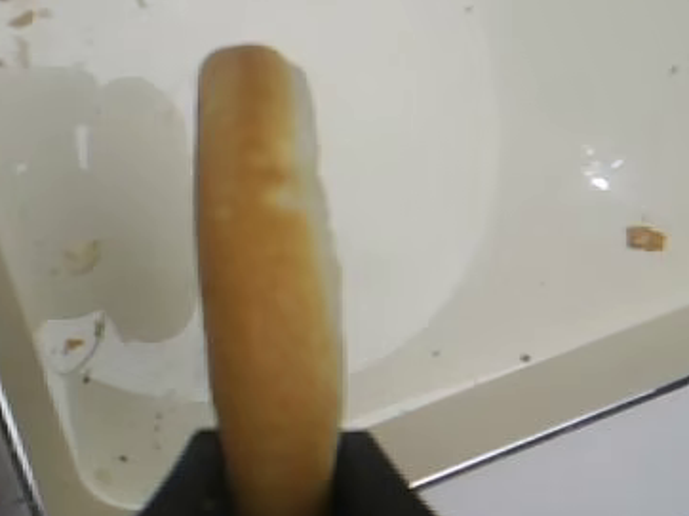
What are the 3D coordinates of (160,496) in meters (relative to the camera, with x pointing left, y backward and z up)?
(0.019, -0.096, -0.025)

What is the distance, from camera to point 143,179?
0.231 meters

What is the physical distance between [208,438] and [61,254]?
12.9 centimetres

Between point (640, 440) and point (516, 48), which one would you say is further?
point (640, 440)

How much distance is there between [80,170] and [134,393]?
0.059 meters

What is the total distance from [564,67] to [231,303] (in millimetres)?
191

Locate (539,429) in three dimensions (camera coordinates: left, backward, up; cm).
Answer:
(-5.2, -25.5, -4.6)

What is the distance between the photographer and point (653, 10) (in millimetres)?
269

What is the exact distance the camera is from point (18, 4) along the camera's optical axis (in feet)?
0.704

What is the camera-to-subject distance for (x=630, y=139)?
0.275 meters

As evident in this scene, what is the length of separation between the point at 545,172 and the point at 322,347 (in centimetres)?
18.2

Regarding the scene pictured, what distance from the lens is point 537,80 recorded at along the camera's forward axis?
26.1 centimetres

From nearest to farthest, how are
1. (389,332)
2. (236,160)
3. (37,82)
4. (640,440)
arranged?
(236,160) < (37,82) < (389,332) < (640,440)

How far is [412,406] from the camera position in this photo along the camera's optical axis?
0.266 metres

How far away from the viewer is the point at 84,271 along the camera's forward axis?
0.229 m

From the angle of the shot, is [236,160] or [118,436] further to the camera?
[118,436]

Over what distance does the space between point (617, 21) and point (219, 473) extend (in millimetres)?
207

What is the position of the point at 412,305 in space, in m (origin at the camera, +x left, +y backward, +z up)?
(-0.019, -0.261, -0.013)

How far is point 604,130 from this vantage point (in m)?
0.271

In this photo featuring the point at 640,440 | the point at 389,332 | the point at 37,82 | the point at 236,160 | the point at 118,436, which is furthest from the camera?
the point at 640,440

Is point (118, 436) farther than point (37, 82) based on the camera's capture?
Yes

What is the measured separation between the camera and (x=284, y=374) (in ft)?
0.317
